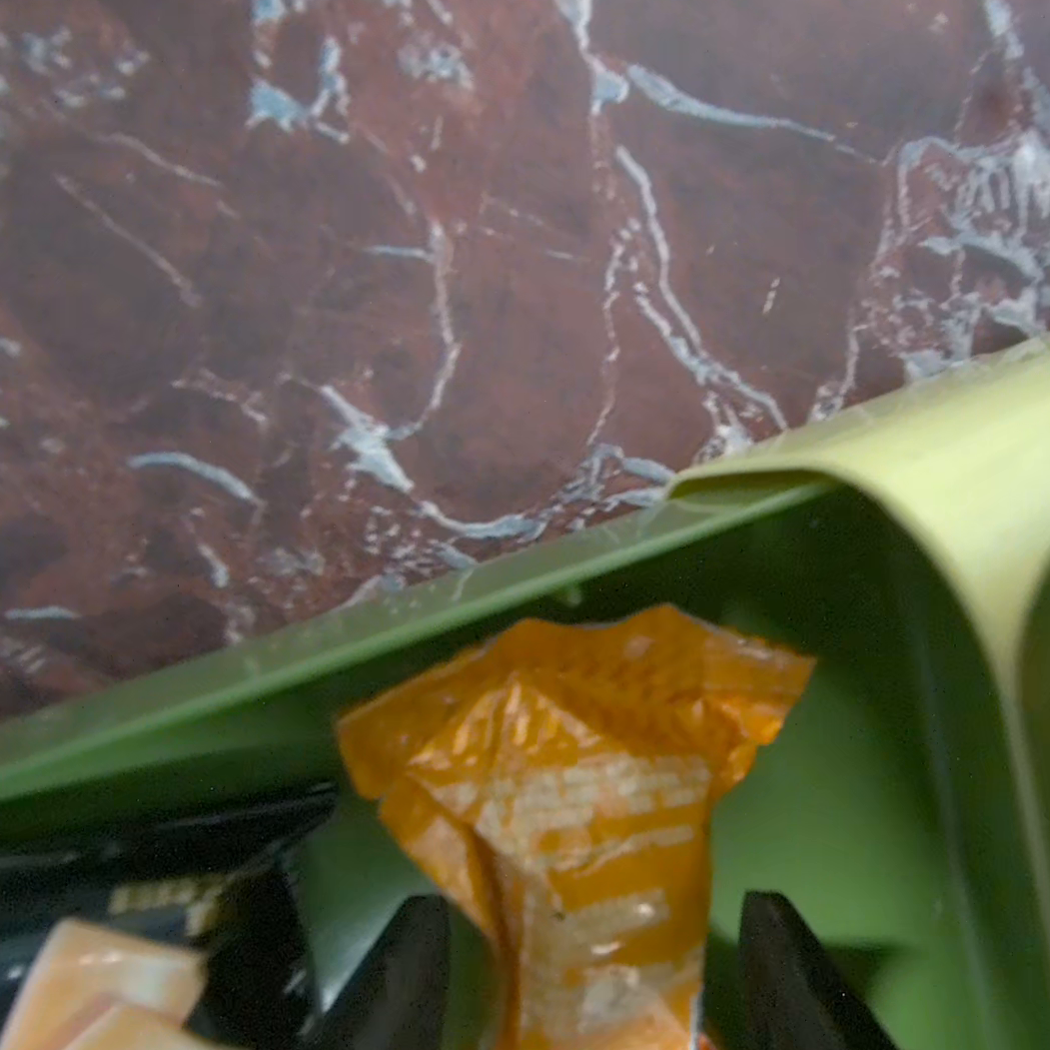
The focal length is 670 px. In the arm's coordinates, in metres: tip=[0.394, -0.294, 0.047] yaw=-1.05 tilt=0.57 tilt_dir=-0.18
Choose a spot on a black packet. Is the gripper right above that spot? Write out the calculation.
Black packet: pixel (184, 879)
Spot straight below the gripper: (591, 921)
Gap right in the picture: about -0.052 m
Gap up in the picture: about 0.011 m
Picture right, in the arm's axes = (cos(yaw), sin(yaw)) = (cos(-1.05), sin(-1.05)) = (0.498, -0.867)
Picture up, in the arm's axes = (-sin(yaw), cos(yaw)) = (0.867, 0.498)
Move = gap right * picture right + gap up * picture up = -0.052 * (0.498, -0.867) + 0.011 * (0.867, 0.498) = (-0.016, 0.051) m
New position = tip + move = (0.394, -0.294) + (-0.016, 0.051) = (0.378, -0.243) m
Length of the move = sqrt((-0.016)^2 + 0.051^2) = 0.053 m
Lined up (within 0.02 m)? 0.053 >= 0.02, so no
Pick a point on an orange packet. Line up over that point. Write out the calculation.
Orange packet: pixel (549, 762)
Spot straight below the gripper: (591, 921)
Gap right in the picture: about -0.007 m
Gap up in the picture: about 0.024 m
Picture right, in the arm's axes = (cos(yaw), sin(yaw)) = (cos(-1.05), sin(-1.05)) = (0.498, -0.867)
Picture up, in the arm's axes = (-sin(yaw), cos(yaw)) = (0.867, 0.498)
Move = gap right * picture right + gap up * picture up = -0.007 * (0.498, -0.867) + 0.024 * (0.867, 0.498) = (0.017, 0.018) m
New position = tip + move = (0.394, -0.294) + (0.017, 0.018) = (0.411, -0.276) m
Length of the move = sqrt(0.017^2 + 0.018^2) = 0.025 m
Lined up already (within 0.02 m)? 0.025 >= 0.02, so no
